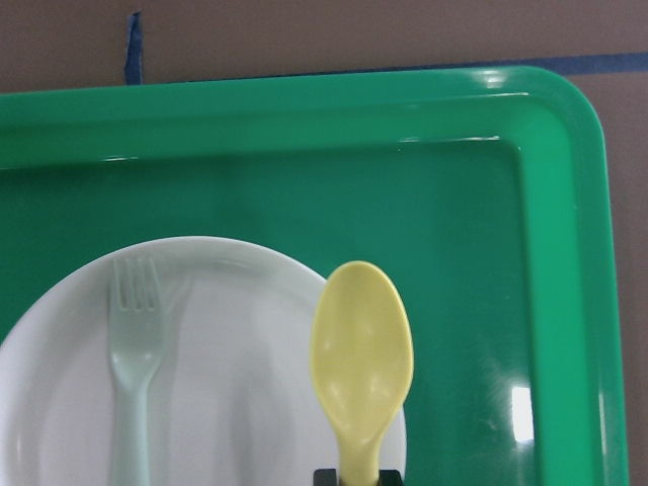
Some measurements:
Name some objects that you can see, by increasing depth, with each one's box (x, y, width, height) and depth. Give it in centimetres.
- light green fork: [108, 258, 60, 228]; 21.3 cm
- white plate: [0, 237, 337, 249]; 21.9 cm
- green tray: [0, 67, 628, 419]; 23.6 cm

